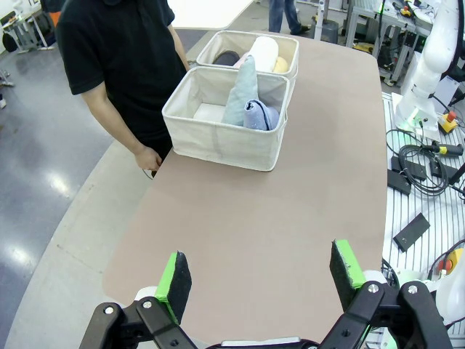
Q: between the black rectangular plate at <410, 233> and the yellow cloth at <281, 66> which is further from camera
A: yellow cloth
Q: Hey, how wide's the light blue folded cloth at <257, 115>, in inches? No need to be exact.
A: 2
